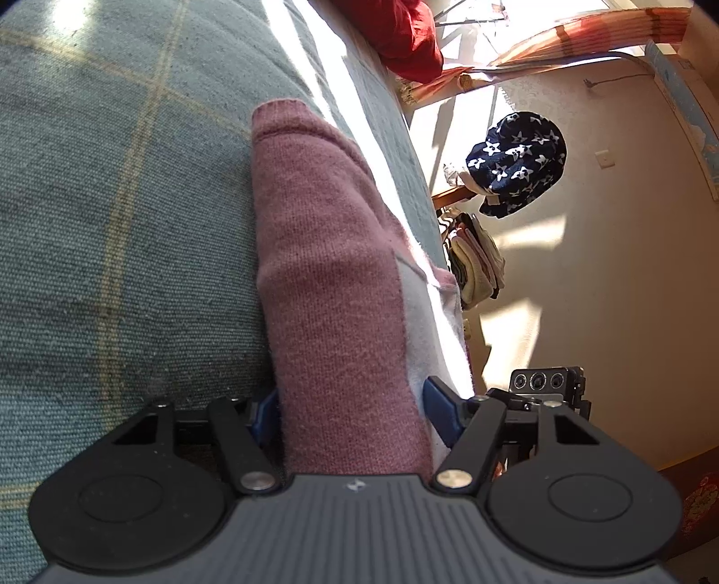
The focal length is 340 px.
depth of pixel (623,335): 113.2 cm.
pixel (559,328) distance from lens: 130.3 cm.
depth at pixel (273,266): 11.9 cm.
depth of pixel (198,169): 11.8 cm.
